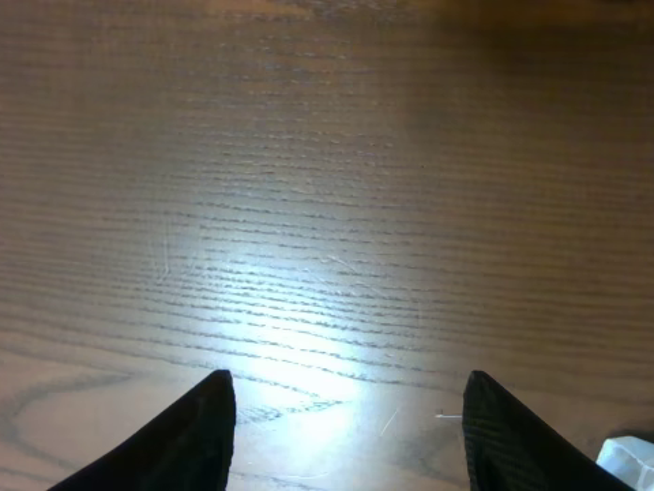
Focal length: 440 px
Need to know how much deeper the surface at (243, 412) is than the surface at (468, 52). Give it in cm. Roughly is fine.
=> 6 centimetres
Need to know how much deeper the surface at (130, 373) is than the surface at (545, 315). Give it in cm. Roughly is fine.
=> 4 centimetres
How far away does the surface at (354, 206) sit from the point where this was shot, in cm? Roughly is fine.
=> 20 centimetres
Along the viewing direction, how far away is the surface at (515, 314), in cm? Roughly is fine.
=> 20 centimetres
